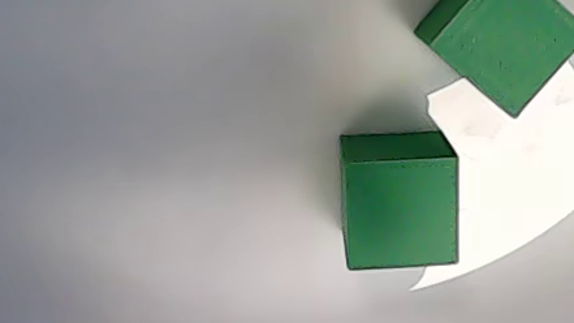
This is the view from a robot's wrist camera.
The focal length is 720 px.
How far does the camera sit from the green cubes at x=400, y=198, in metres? The green cubes at x=400, y=198 sits about 0.132 metres away.
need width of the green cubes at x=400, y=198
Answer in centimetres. Just about 2.2 centimetres.
